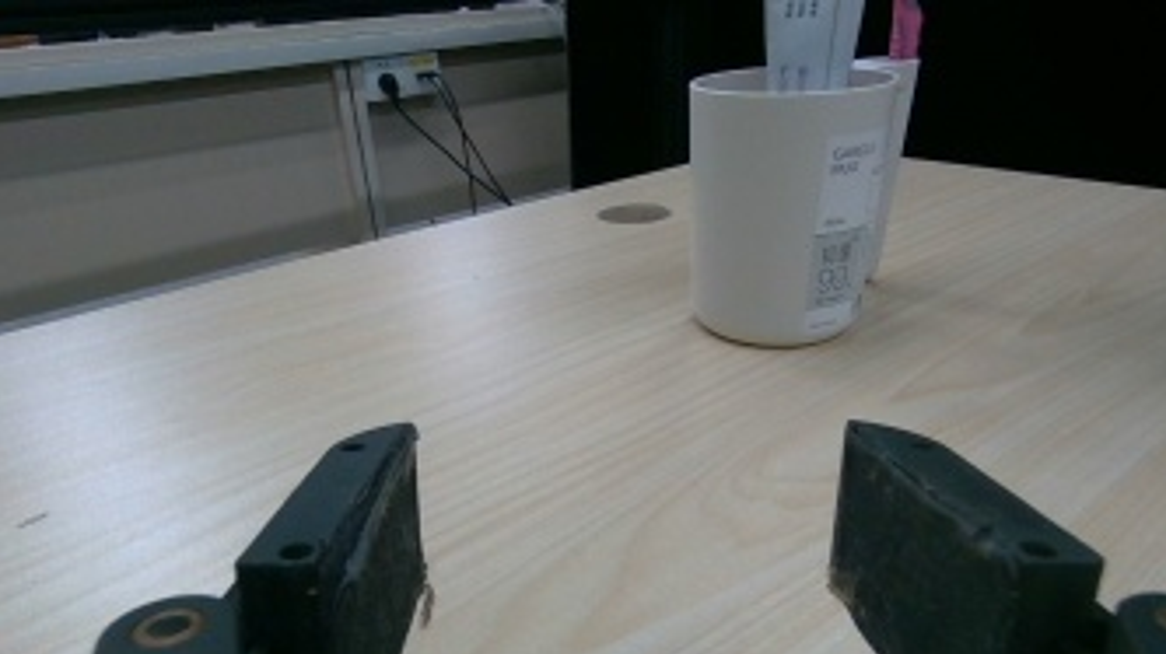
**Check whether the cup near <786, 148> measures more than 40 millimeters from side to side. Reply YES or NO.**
YES

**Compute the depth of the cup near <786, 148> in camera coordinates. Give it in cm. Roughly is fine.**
Somewhere near 26 centimeters.

